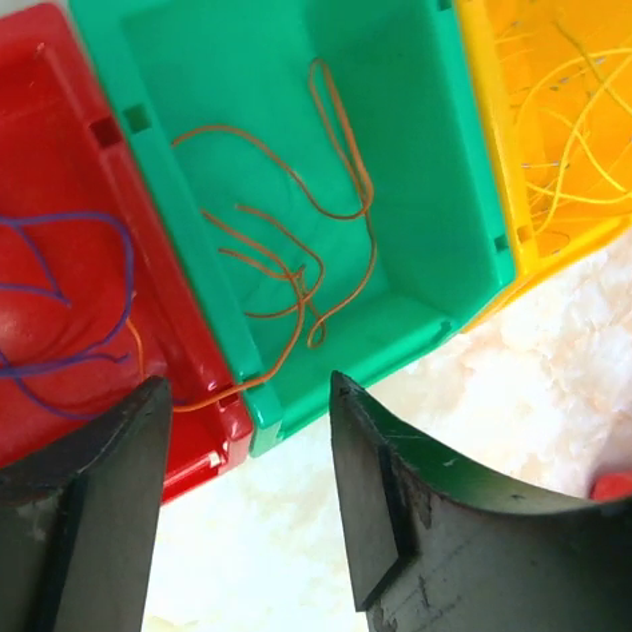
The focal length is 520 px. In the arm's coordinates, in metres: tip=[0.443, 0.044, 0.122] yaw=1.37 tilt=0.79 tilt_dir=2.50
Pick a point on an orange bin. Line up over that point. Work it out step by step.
Orange bin: at (601, 130)
Spot straight below the gripper: (221, 369)
Error right in the image ≈ 0.217 m
Error up in the image ≈ 0.092 m
Image right, in the arm's axes = (cos(yaw), sin(yaw)) = (cos(1.37), sin(1.37)) = (0.199, 0.980)
Image up, in the arm's axes = (-sin(yaw), cos(yaw)) = (-0.980, 0.199)
Move = error right × image right + error up × image up = 0.217 × (0.199, 0.980) + 0.092 × (-0.980, 0.199) = (-0.047, 0.231) m
Target = tip + move = (0.443, 0.044) + (-0.047, 0.231) = (0.396, 0.275) m
Length of the move = √((-0.047)² + 0.231²) = 0.236 m
Already lined up (within 0.02 m)? 0.236 ≥ 0.02, so no
